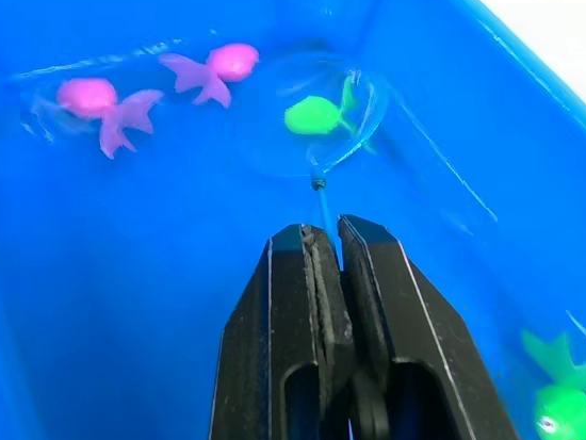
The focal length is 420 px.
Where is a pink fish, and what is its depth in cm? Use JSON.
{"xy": [91, 97], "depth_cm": 17.2}
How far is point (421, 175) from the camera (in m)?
0.188
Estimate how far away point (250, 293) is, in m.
0.069
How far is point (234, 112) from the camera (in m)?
0.187
